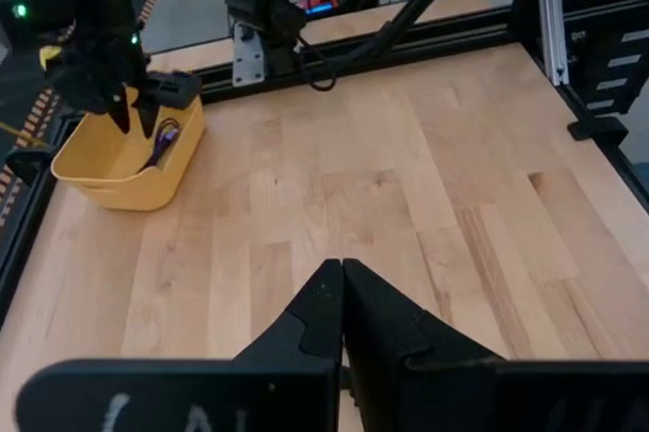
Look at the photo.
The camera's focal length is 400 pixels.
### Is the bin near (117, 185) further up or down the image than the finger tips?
up

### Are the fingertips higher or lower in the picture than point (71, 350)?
higher

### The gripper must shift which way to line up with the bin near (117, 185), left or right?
left

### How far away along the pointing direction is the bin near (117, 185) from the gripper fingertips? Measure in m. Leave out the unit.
0.35

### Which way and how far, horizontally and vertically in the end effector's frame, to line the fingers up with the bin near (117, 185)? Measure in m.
0.23 to the left and 0.07 down

